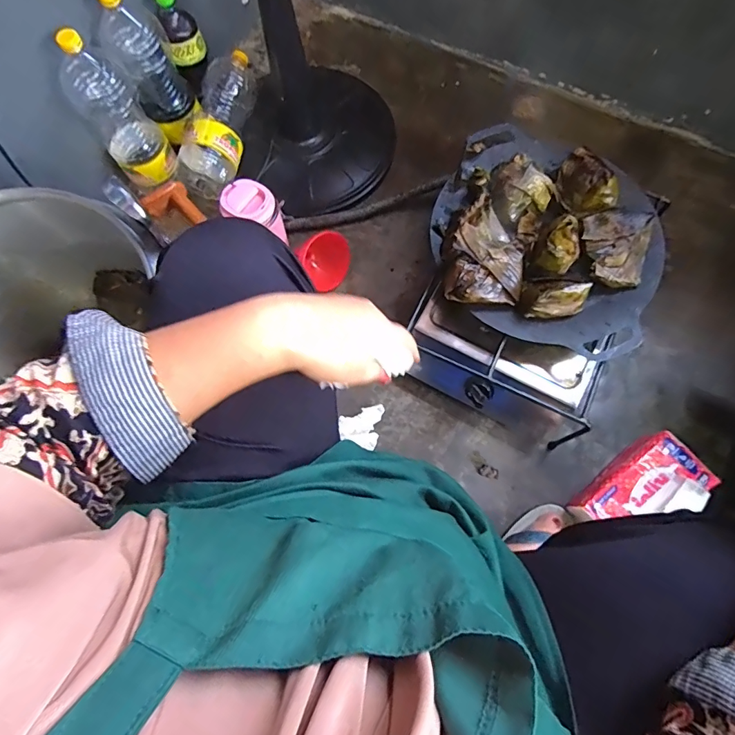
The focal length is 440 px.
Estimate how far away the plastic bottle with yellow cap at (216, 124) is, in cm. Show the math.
Edges: (244, 52), (197, 194)
Physical size ≈ 29.5 cm
Apparent size = √((244 − 197)² + (194 − 52)²) = 150 px
Distance = focal length × physical size ÷ apparent size = 440 × 29.5 ÷ 150 = 86.5 cm
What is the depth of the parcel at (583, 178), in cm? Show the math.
Edges: (581, 147), (581, 218)
Physical size ≈ 11.1 cm
Apparent size = 218 − 147 = 71 px
Distance = focal length × physical size ÷ apparent size = 440 × 11.1 ÷ 71 = 68.8 cm
